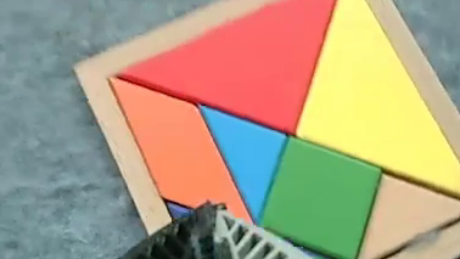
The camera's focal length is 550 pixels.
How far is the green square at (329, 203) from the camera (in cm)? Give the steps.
True size: about 3.4 cm
Opposite edges: (273, 184), (367, 216)
Size in the image = sqrt((367 - 273)^2 + (216 - 184)^2) = 99 px
Distance from the camera = focal length * true size / size in the image = 550 * 3.4 / 99 = 18.9 cm
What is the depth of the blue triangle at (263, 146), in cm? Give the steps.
True size: about 2.3 cm
Opposite edges: (227, 165), (285, 136)
Size in the image = sqrt((285 - 227)^2 + (165 - 136)^2) = 65 px
Distance from the camera = focal length * true size / size in the image = 550 * 2.3 / 65 = 19.5 cm
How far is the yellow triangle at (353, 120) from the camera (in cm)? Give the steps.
True size: about 4.3 cm
Opposite edges: (315, 143), (414, 85)
Size in the image = sqrt((414 - 315)^2 + (143 - 85)^2) = 115 px
Distance from the camera = focal length * true size / size in the image = 550 * 4.3 / 115 = 20.6 cm
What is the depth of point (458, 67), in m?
0.21
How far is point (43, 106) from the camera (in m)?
0.21
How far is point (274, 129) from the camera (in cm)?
19.5
